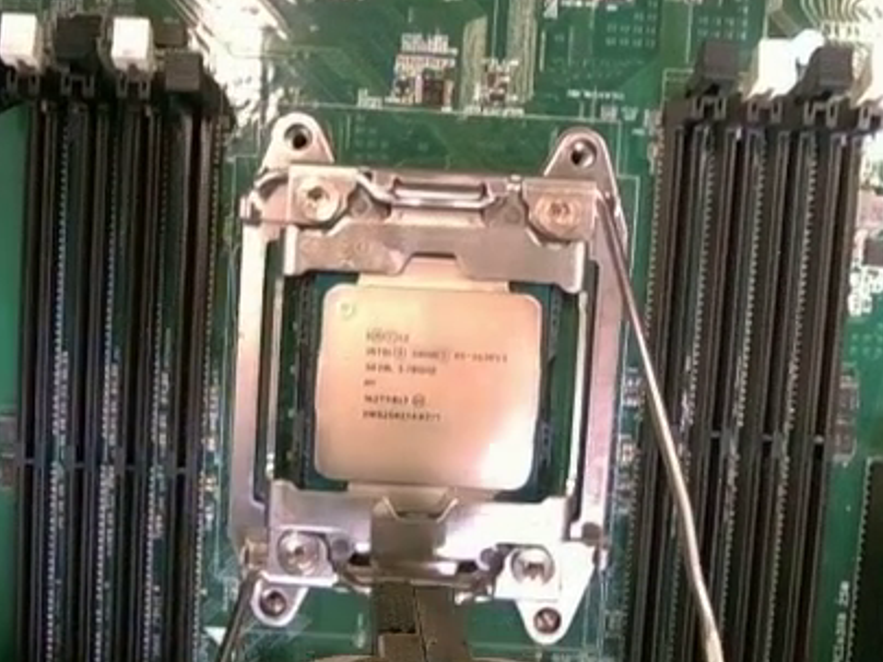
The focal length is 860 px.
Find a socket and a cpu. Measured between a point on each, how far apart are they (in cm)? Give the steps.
Socket: at (414, 204), depth: about 16.5 cm
Cpu: at (427, 387), depth: about 16.5 cm
Offset across the image: about 3.5 cm
Depth offset = 16.5 - 16.5 = 0.0 cm
Distance = sqrt(offset across the image^2 + depth offset^2) = sqrt(3.5^2 + 0.0^2) = 3.5 cm
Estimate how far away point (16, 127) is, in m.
0.168
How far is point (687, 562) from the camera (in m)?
0.170
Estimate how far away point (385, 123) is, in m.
0.170
